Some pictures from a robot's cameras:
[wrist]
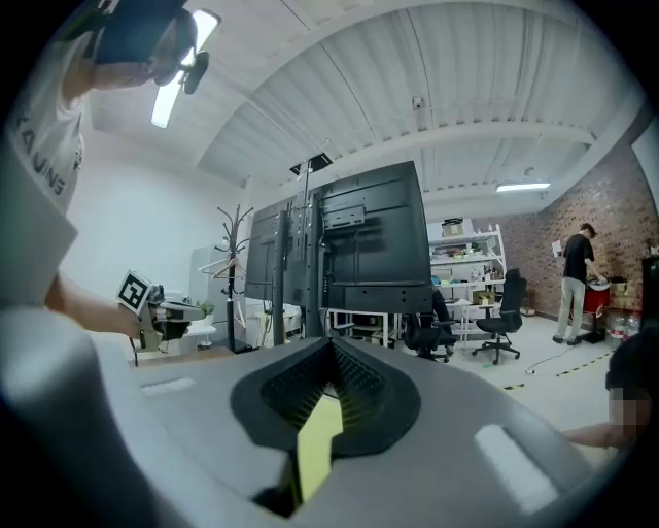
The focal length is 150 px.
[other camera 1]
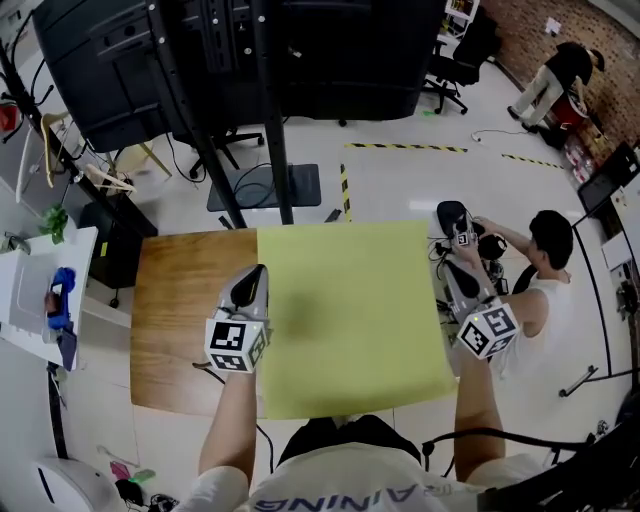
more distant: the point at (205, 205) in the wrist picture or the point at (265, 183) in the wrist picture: the point at (265, 183) in the wrist picture
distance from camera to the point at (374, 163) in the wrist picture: 2.04 m
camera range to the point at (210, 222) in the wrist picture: 1.94 m
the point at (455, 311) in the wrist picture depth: 2.84 m
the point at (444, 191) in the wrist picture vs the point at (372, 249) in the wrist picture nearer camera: the point at (372, 249) in the wrist picture
